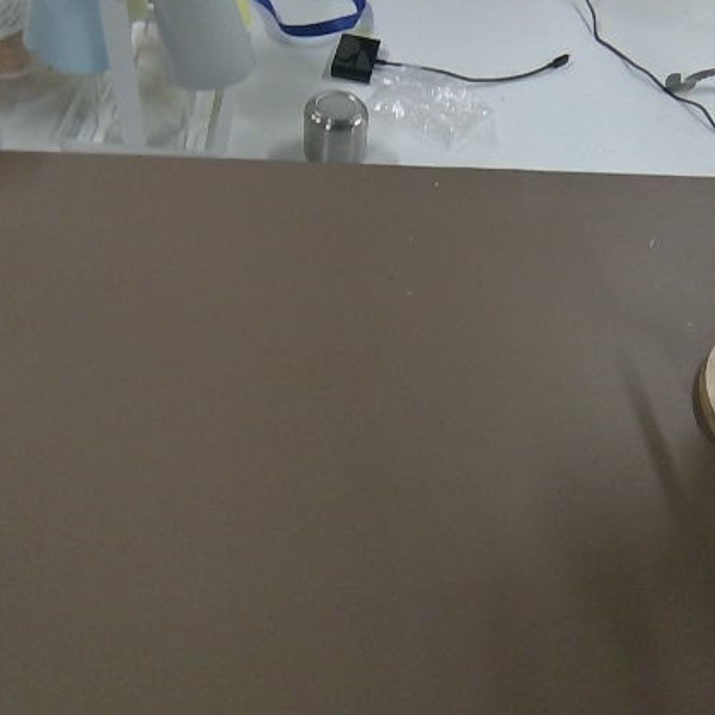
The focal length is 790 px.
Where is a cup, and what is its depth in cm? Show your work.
Position in the image: (210, 16)
Edges: (161, 33), (238, 14)
Apparent size = √((238 − 161)² + (33 − 14)²) = 79 px
True size ≈ 4.9 cm
Distance = focal length × true size ÷ apparent size = 790 × 4.9 ÷ 79 = 49.0 cm
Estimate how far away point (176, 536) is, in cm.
35.3
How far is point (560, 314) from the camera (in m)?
0.430
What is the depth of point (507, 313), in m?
0.428
